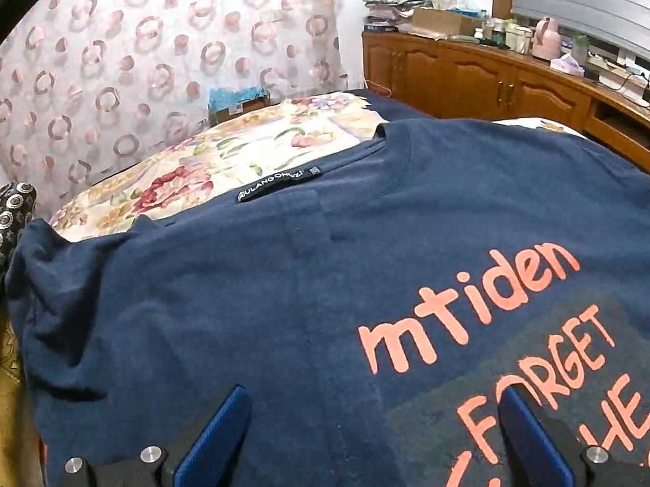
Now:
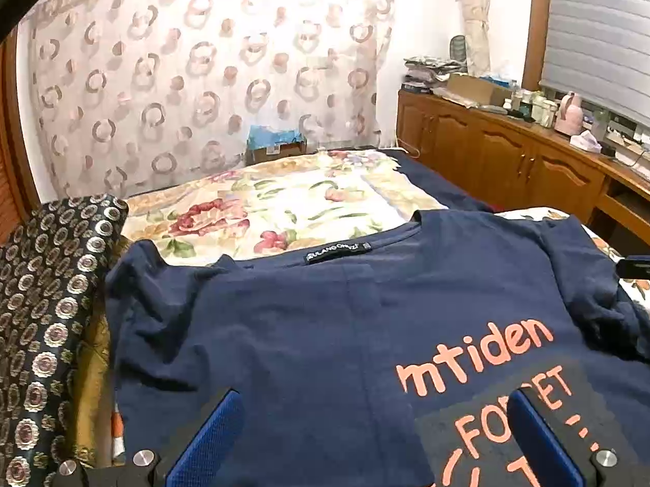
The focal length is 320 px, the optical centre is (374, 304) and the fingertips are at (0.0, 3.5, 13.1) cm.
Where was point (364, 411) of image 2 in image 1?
[312, 405]
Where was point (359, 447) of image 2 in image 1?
[307, 463]
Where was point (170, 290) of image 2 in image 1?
[68, 273]
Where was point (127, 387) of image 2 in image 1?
[41, 404]
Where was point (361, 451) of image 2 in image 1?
[309, 470]
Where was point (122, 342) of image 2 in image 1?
[25, 351]
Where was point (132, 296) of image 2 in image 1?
[30, 291]
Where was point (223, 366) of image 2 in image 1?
[129, 362]
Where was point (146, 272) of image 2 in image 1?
[36, 258]
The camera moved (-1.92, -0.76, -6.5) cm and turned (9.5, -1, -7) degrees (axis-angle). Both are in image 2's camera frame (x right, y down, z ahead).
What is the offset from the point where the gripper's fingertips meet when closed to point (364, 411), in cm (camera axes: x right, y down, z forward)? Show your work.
In image 1: (312, 405)
Lens distortion: small
Corrected for the turn = (312, 405) rotated by (-9.5, 1, 7) degrees = (298, 458)
Shift in x = 298 - 364 = -66 px
Pixels from centre = 298 - 374 = -76 px
Depth = (focal length * move right - pixels from centre * move ahead) / shift = (320 * (-1.92) - (-76) * (-6.5)) / (-66) = (-614.4 - 494) / (-66) = -1108.4 / (-66) = 16.8 cm
Right of the camera ~ -0.6 cm
Down from the camera ~ 5.9 cm
From the fingertips = (right, down, depth) - fingertips = (-0.6, 5.9, 16.8) - (0.0, 3.5, 13.1) = (-0.6, 2.4, 3.7) cm
Between the fingers? no
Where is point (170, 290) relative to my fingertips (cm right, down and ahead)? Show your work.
In image 1: (68, 273)
Lens distortion: too large to triangulate
Depth by eye ~ 16.9 cm
Right of the camera ~ -12.7 cm
Down from the camera ~ -0.9 cm
From the fingertips = (right, down, depth) - fingertips = (-12.7, -0.9, 16.9) - (0.0, 3.5, 13.1) = (-12.7, -4.4, 3.8) cm
Between the fingers? no
